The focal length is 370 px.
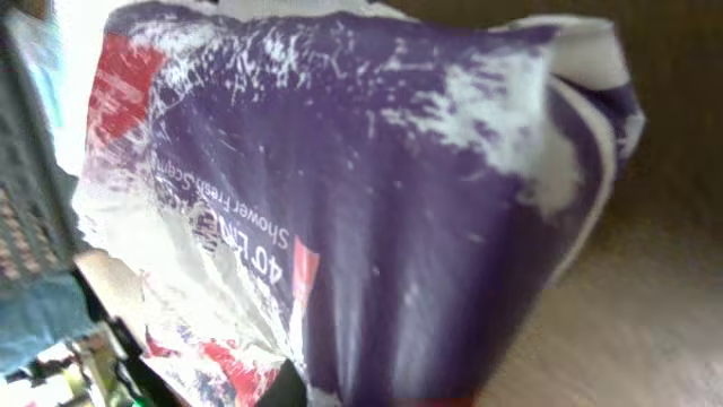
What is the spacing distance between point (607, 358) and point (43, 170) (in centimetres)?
57.4

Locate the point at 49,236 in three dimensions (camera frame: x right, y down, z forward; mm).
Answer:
(-400, 45, 470)

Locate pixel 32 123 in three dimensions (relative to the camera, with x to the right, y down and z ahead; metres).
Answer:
(-0.377, -0.091, 0.420)

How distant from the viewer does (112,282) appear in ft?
1.805

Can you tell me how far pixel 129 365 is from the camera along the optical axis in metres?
0.537

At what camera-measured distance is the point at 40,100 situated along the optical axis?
0.420 metres

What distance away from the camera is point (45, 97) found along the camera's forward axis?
1.371ft

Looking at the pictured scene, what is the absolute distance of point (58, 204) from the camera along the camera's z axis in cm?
46.6

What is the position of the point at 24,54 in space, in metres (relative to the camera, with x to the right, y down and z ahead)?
(-0.366, -0.161, 0.399)

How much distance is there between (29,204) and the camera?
1.449 feet

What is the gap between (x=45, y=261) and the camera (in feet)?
1.568

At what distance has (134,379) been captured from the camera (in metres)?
0.518

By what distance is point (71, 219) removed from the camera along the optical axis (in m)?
0.486
